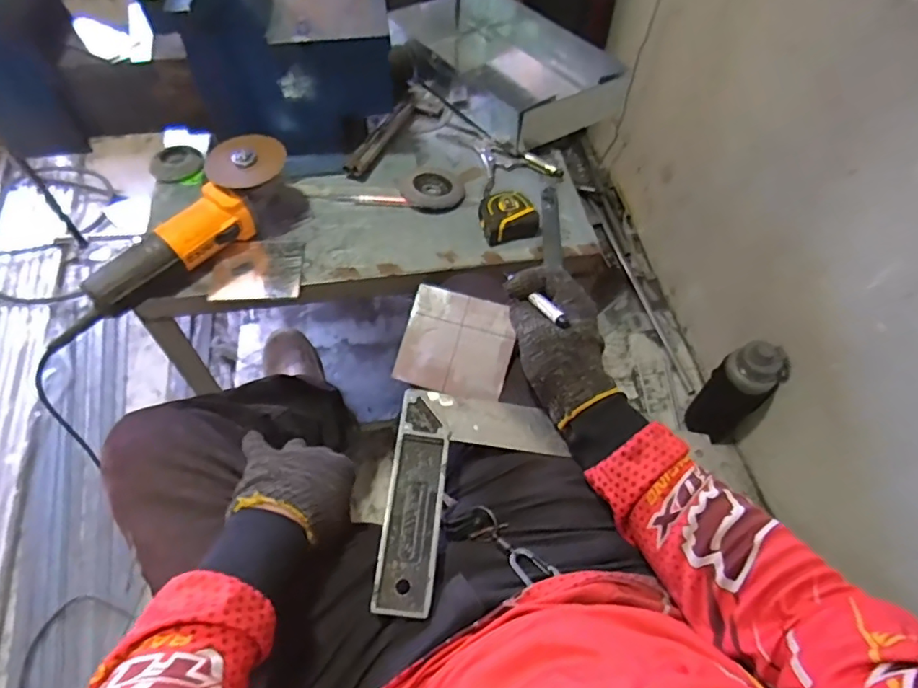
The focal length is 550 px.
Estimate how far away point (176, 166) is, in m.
0.80
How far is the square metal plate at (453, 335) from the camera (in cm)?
55.1
